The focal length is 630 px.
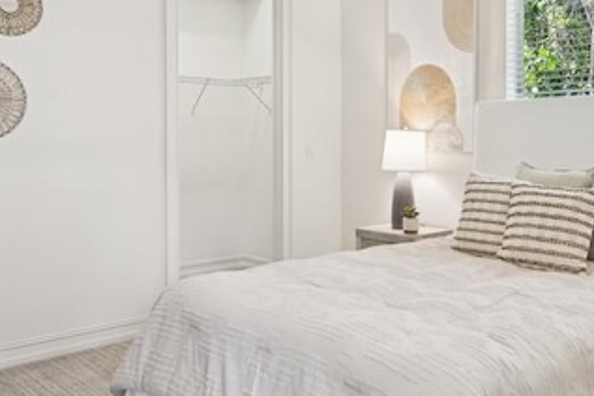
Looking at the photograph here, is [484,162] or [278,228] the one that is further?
[278,228]

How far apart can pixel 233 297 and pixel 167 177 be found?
84.1 inches

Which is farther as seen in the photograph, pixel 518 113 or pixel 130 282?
pixel 130 282

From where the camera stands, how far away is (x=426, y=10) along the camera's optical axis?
13.6 feet

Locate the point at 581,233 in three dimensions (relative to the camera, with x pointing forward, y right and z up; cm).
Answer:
(240, 115, -15)

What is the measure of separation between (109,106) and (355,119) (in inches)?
69.9

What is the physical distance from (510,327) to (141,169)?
9.42 ft

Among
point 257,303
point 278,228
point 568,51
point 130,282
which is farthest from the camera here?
point 278,228

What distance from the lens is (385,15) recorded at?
4.52 metres

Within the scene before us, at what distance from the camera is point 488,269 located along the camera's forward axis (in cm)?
249

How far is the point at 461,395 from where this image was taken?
55.8 inches

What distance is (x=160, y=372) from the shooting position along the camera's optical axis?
2.29 m

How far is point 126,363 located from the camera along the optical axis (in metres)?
2.46

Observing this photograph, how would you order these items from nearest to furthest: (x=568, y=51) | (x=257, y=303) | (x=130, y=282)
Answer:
(x=257, y=303) < (x=568, y=51) < (x=130, y=282)

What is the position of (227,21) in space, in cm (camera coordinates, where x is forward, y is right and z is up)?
(591, -62, 164)

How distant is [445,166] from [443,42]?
2.72 feet

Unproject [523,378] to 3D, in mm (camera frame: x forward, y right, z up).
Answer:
(1503, 554, -440)

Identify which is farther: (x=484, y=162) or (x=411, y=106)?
(x=411, y=106)

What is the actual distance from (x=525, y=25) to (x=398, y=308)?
2409mm

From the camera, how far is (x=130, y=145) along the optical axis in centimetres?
403

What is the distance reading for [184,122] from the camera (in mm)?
5784

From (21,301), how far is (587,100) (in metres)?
3.19

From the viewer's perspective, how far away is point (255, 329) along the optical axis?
1953mm
